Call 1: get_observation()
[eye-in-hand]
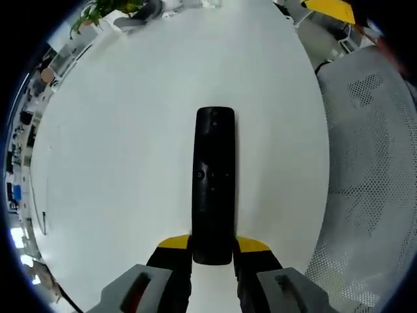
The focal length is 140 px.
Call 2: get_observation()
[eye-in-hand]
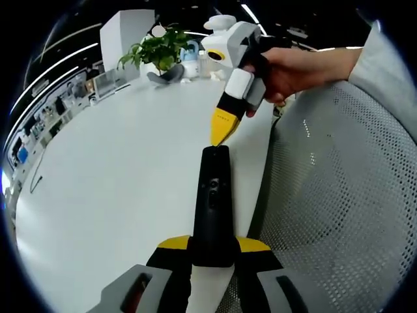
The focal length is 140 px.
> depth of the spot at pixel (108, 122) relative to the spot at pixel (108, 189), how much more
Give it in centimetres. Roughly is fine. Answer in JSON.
{"answer_cm": 15}
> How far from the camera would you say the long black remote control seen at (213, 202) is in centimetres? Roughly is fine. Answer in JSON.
{"answer_cm": 12}
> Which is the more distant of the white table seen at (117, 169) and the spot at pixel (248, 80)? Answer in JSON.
{"answer": "white table seen at (117, 169)"}
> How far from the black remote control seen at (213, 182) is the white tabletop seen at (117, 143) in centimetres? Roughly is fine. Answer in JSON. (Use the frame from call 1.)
{"answer_cm": 13}
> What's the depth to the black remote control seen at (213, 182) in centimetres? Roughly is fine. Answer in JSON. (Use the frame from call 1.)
{"answer_cm": 11}
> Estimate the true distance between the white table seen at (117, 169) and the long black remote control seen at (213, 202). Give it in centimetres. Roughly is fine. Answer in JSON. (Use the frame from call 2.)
{"answer_cm": 17}
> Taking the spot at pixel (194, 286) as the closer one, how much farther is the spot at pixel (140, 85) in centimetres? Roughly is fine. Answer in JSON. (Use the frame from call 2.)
{"answer_cm": 53}
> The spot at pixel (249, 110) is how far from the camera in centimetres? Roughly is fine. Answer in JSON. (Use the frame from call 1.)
{"answer_cm": 14}
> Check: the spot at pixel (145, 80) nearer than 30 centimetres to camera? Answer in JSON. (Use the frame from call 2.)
{"answer": false}
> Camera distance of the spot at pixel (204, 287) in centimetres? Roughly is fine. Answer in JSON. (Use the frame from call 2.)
{"answer_cm": 9}
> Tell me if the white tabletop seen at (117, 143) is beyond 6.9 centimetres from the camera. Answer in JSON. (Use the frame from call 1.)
{"answer": true}
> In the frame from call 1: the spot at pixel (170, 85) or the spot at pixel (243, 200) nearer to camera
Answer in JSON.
{"answer": "spot at pixel (243, 200)"}
